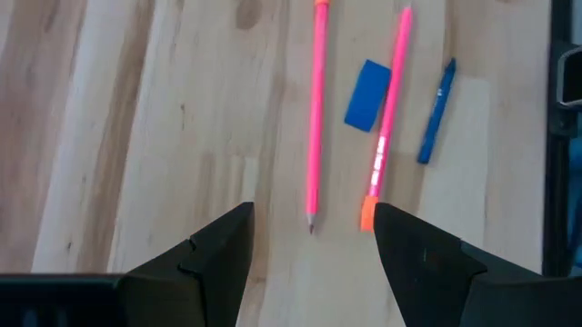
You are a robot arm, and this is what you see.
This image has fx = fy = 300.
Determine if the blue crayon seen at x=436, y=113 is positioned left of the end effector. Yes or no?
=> No.
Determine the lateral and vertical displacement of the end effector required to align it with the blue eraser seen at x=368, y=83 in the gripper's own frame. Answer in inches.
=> right 1.8; up 1.5
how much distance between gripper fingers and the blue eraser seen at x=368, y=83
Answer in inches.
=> 5.7
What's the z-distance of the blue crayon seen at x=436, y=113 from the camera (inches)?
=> 8.8
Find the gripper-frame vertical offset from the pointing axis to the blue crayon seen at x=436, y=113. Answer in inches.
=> up 0.7
